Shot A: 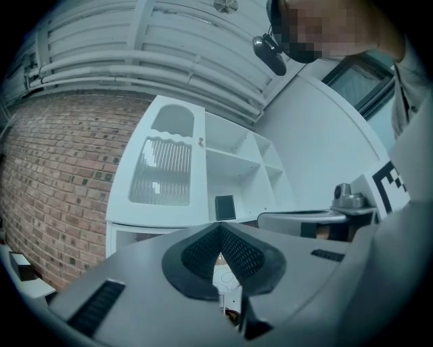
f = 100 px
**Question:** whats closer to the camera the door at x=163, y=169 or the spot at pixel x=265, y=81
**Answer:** door at x=163, y=169

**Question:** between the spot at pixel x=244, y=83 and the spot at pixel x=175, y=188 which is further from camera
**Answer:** spot at pixel x=244, y=83

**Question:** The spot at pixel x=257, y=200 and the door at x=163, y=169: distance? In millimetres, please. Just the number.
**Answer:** 549

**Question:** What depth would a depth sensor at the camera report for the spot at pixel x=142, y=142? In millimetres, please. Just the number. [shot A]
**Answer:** 308

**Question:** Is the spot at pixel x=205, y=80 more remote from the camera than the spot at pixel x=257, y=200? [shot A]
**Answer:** yes

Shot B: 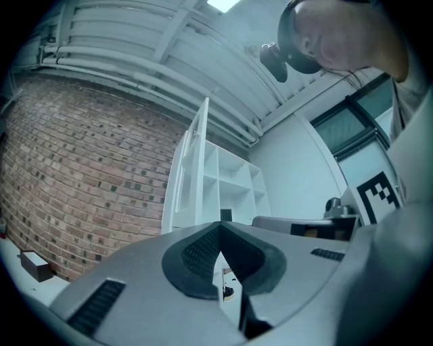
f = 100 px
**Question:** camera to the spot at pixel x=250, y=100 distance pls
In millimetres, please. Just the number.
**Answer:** 1382

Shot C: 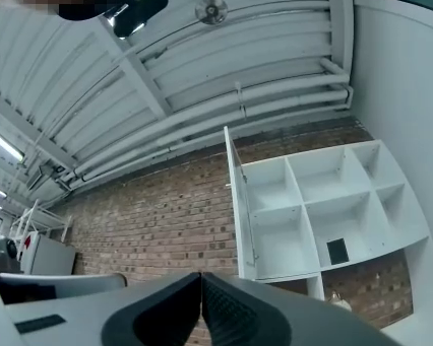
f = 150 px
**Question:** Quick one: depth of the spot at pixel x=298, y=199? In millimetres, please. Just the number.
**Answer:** 726

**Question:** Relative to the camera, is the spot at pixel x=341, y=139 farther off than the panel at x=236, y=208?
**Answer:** yes

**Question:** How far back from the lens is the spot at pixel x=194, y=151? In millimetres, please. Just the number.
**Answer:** 1687

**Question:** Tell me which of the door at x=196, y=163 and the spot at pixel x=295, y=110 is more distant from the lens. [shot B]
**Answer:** spot at pixel x=295, y=110

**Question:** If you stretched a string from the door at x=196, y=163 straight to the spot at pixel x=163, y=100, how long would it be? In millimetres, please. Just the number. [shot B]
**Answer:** 1319

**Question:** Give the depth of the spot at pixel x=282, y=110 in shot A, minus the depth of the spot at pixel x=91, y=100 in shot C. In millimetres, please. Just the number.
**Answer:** -319

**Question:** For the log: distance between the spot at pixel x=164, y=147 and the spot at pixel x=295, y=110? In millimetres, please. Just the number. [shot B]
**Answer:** 1911

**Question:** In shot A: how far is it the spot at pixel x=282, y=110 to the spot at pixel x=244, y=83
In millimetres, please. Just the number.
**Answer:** 678

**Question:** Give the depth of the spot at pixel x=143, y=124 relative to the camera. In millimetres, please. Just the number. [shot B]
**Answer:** 825

